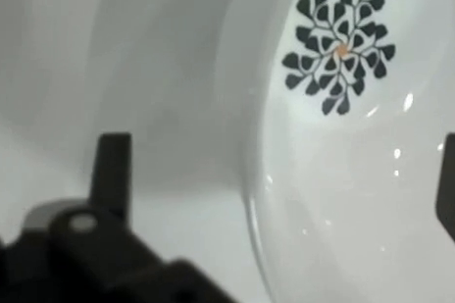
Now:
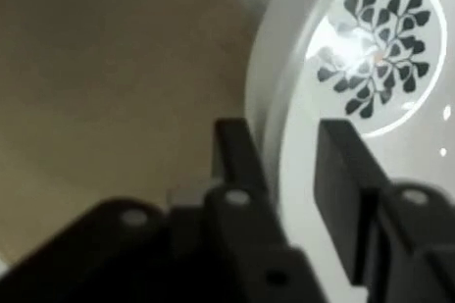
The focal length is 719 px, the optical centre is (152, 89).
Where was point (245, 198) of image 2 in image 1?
on the gripper
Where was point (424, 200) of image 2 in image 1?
on the gripper
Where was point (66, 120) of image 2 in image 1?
out of view
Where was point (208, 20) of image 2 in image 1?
out of view
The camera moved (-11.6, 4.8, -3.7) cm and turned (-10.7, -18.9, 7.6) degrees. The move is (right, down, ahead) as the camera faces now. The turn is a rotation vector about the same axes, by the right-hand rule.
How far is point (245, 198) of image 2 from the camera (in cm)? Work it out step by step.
In image 1: it moves with the camera, so can't triangulate
Estimated depth ~ 12.7 cm
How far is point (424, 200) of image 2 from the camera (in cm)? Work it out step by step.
In image 1: it moves with the camera, so can't triangulate
Estimated depth ~ 12.7 cm
